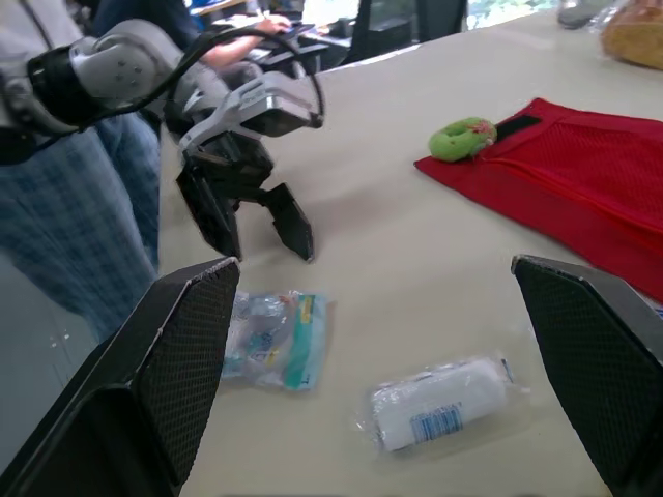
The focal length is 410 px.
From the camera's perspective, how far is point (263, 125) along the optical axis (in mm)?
304

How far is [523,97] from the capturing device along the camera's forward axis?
46.8 cm

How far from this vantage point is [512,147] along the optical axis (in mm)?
381

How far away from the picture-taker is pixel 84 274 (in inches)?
30.90

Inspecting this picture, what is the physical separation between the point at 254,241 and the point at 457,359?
200 millimetres

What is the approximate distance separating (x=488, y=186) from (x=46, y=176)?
2.186ft

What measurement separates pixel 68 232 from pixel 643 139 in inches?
32.68

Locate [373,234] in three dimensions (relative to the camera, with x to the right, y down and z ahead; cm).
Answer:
(3.3, -1.3, 33.7)

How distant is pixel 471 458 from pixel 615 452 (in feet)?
0.475

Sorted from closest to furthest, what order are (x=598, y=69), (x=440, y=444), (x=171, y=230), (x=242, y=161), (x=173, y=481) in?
(x=173, y=481), (x=440, y=444), (x=242, y=161), (x=171, y=230), (x=598, y=69)

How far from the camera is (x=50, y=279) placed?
30.92 inches

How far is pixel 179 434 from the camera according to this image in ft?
0.219

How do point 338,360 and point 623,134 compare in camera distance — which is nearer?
point 338,360

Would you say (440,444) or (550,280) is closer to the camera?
(550,280)

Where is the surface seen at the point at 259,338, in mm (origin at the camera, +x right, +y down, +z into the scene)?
(-49, 59, 272)

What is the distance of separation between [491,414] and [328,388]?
0.292 feet

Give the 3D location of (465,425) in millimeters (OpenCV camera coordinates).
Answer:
(67, 88, 203)

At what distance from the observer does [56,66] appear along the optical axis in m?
0.320

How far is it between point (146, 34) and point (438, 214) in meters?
0.278

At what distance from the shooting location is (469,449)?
19.6 centimetres

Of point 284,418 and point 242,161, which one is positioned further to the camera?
point 242,161

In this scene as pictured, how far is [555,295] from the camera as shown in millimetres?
83

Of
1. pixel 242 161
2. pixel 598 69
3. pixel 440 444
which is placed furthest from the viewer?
pixel 598 69
